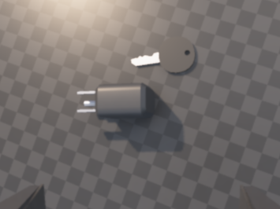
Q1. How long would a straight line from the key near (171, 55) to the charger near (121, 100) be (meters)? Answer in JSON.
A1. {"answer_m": 0.056}

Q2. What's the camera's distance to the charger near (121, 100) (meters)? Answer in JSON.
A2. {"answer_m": 0.248}

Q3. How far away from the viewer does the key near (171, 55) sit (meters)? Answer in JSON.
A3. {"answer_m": 0.275}

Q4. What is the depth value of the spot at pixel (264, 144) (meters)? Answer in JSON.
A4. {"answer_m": 0.256}

